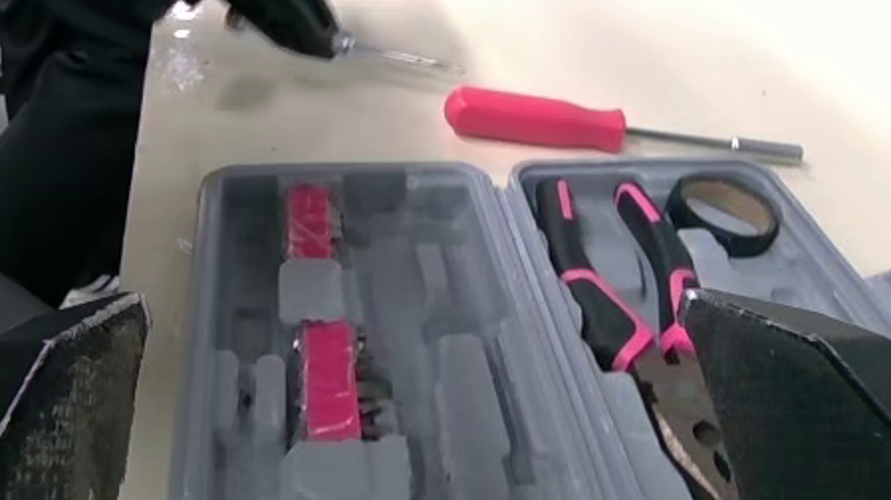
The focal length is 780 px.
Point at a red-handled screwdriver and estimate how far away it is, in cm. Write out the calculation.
Pixel: (503, 116)
Edges: (444, 108), (803, 152)
Span in pixels = √((803 - 444)² + (152 - 108)²) = 362 px
True span ≈ 16.8 cm
Distance from the camera = focal length × true span / span in pixels = 780 × 16.8 / 362 = 36.2 cm
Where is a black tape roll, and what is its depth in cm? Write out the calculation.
Pixel: (723, 205)
Edges: (674, 185), (774, 238)
Span in pixels = √((774 - 674)² + (238 - 185)²) = 113 px
True span ≈ 4.2 cm
Distance from the camera = focal length × true span / span in pixels = 780 × 4.2 / 113 = 29.0 cm
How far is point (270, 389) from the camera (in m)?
0.243
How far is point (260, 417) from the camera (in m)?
0.236
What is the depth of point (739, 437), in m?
0.090
